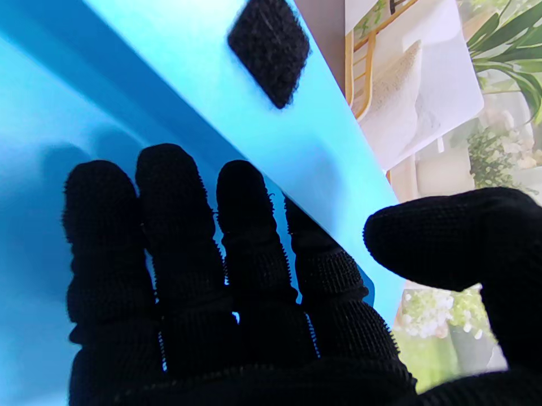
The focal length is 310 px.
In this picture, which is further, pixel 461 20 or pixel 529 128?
pixel 461 20

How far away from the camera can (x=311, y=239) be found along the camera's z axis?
0.108 metres

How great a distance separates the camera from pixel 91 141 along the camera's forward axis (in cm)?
11.0

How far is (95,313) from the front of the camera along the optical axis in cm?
7.6

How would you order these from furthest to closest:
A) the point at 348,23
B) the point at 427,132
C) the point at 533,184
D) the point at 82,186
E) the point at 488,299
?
the point at 348,23 → the point at 427,132 → the point at 533,184 → the point at 82,186 → the point at 488,299

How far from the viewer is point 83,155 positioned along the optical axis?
109mm

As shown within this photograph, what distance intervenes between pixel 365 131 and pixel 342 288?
0.462 metres

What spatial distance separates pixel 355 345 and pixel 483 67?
49.4 cm

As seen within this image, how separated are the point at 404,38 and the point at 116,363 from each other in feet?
2.069

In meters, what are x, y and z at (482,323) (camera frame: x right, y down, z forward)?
(0.236, 0.135, 0.347)

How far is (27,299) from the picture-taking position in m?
0.104

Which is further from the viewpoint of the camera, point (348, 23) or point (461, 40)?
point (348, 23)

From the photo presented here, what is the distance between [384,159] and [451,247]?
1.438ft

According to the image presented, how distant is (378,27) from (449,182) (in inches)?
14.31

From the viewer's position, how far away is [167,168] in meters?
0.091

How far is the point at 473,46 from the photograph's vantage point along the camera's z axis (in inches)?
17.78

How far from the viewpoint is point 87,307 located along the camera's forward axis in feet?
0.252

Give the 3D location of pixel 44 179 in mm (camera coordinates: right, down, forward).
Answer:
(-76, -8, 102)

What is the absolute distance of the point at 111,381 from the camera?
0.070m

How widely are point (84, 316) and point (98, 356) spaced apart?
0.035ft

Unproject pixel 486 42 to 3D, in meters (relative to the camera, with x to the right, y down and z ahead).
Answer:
(0.308, -0.231, 0.440)

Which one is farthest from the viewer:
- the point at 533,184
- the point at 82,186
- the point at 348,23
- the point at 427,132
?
the point at 348,23

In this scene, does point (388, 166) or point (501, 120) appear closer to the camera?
point (501, 120)
